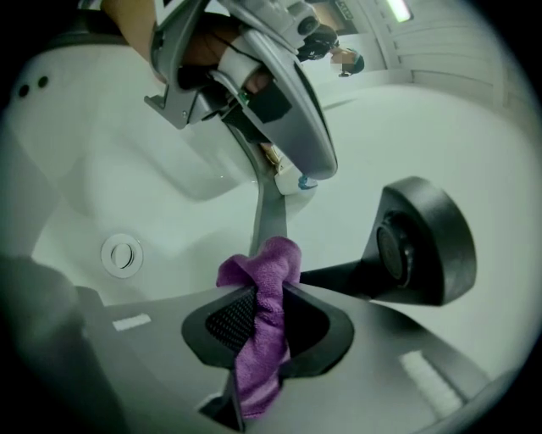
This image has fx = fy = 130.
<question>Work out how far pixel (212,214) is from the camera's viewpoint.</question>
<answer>20.9 cm.</answer>
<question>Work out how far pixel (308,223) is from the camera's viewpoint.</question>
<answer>26.3 cm.</answer>
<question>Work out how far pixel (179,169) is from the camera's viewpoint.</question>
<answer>19.4 cm.</answer>
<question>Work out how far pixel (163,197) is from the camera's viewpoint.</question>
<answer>17.2 cm.</answer>
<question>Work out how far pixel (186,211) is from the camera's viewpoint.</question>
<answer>19.6 cm.</answer>
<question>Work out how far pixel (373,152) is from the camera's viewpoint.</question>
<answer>28.9 cm.</answer>
